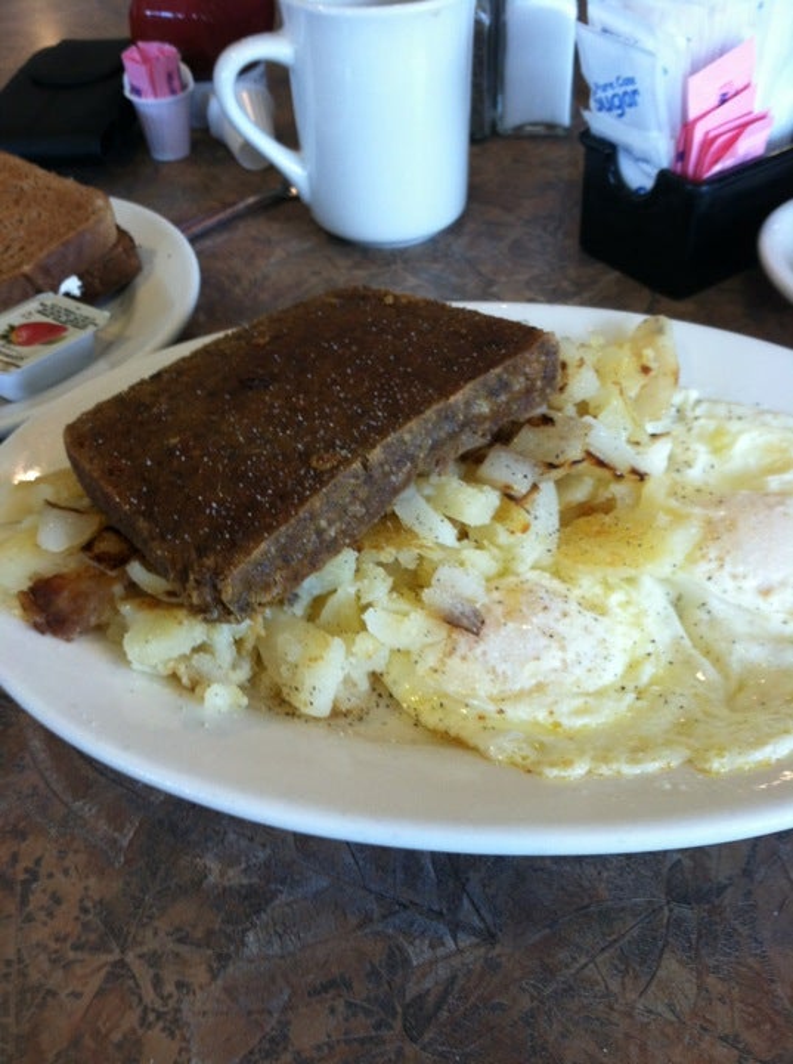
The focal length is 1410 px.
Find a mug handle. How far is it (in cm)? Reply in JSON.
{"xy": [241, 118], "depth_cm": 57.5}
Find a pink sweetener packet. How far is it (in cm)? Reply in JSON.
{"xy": [709, 124], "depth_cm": 52.2}
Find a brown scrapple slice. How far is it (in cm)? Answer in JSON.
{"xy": [300, 435], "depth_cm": 40.4}
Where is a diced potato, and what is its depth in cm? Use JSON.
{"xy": [303, 662], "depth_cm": 38.8}
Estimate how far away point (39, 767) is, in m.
0.41
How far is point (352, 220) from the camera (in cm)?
61.2
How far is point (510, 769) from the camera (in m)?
0.36
